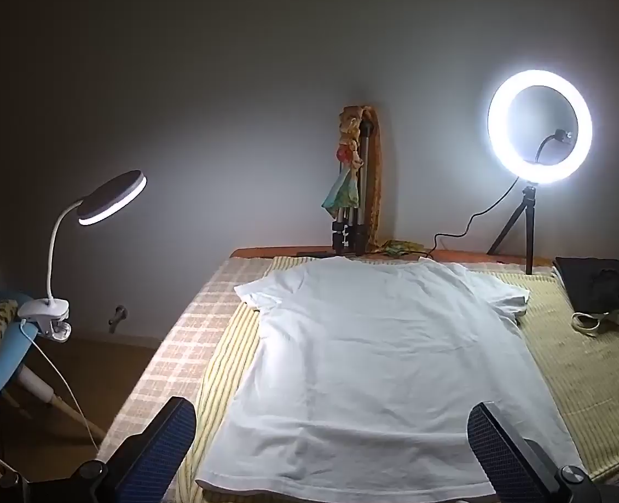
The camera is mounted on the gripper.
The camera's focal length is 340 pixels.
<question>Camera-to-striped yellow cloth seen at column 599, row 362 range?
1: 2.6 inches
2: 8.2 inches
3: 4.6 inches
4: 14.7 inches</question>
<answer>4</answer>
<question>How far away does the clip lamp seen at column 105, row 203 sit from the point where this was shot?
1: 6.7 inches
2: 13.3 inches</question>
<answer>2</answer>
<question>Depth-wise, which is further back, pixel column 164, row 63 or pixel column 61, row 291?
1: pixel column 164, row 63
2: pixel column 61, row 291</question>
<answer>2</answer>
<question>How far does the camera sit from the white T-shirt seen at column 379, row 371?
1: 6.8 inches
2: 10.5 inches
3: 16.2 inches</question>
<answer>3</answer>
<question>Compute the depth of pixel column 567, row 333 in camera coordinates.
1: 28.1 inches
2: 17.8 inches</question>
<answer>2</answer>
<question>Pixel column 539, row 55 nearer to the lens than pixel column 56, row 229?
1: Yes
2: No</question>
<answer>2</answer>
